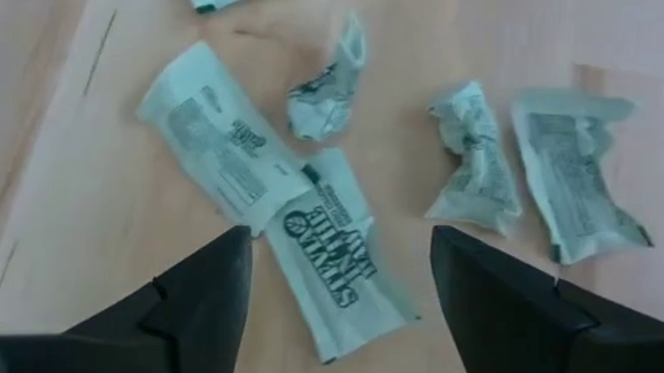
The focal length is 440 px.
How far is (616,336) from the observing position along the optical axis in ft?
0.21

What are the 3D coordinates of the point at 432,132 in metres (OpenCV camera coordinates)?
(0.033, -0.018, 0.148)

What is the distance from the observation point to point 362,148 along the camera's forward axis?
146 millimetres

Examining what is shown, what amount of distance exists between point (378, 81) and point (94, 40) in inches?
4.02

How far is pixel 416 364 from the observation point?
0.436 feet

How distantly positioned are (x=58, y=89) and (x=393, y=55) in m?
0.12

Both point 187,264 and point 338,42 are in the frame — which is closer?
point 187,264

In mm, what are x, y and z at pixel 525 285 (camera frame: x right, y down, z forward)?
(34, 17, 79)

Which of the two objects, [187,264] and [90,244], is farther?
[90,244]

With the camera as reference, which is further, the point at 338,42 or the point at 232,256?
the point at 338,42

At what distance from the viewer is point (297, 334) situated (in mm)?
133

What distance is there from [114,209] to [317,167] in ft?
0.22

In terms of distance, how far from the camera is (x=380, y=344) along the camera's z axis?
0.439ft

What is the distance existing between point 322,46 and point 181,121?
55mm

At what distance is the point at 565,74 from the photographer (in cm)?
15.4

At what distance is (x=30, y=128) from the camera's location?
0.469 ft

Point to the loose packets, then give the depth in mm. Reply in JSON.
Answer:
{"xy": [333, 251], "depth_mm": 136}

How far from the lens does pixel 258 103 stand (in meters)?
0.15
